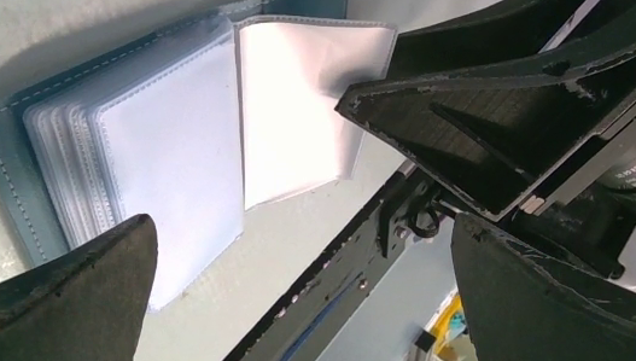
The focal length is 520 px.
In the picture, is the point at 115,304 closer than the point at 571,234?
Yes

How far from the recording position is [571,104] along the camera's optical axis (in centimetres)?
19.3

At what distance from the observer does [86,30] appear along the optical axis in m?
0.141

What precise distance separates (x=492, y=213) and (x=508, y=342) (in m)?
0.112

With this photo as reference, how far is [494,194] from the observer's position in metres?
0.213

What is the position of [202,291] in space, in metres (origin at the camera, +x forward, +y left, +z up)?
(0.256, 0.057, -0.055)

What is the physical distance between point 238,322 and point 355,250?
125 millimetres

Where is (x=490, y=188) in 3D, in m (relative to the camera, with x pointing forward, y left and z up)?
(0.213, -0.070, -0.003)

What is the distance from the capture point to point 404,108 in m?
0.204

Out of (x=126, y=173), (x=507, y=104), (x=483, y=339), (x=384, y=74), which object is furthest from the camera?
(x=384, y=74)

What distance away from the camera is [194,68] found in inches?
6.23

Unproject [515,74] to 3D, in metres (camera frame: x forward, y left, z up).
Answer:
(0.189, -0.072, 0.039)

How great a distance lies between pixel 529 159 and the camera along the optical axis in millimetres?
205

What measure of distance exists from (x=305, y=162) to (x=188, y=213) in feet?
0.221

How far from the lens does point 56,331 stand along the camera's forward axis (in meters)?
0.090

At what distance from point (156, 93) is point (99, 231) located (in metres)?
0.049

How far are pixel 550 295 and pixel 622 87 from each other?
0.411 feet

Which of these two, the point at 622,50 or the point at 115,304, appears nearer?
the point at 115,304

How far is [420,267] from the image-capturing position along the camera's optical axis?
0.613m

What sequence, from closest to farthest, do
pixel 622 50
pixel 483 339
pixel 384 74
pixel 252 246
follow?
pixel 483 339 → pixel 622 50 → pixel 384 74 → pixel 252 246

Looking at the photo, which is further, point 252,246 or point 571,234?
point 571,234

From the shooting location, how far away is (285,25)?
7.22 inches
